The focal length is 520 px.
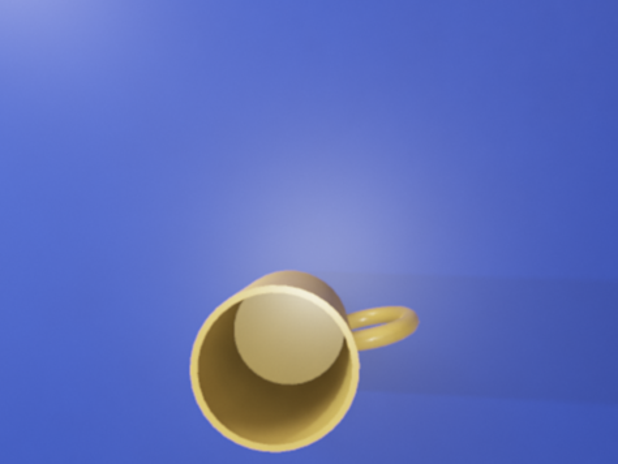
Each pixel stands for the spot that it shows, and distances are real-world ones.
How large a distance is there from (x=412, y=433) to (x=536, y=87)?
0.24 meters

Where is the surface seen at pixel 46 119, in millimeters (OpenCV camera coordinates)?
(-162, -70, 343)

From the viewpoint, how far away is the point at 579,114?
333 millimetres

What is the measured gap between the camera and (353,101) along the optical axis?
33.8 centimetres

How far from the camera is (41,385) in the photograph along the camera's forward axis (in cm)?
34.3

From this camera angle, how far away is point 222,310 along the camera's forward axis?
237 mm

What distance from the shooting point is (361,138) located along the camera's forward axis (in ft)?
1.11

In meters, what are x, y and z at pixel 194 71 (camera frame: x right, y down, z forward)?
(-0.071, -0.101, 0.341)

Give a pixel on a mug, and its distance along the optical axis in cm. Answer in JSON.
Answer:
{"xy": [286, 360], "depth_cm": 33.4}

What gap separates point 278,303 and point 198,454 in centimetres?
11.2

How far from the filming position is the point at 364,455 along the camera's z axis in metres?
0.34

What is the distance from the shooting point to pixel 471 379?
1.096 ft

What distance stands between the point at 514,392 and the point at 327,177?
187mm

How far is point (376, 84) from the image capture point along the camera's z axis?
337 mm

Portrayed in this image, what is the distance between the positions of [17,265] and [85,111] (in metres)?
0.11
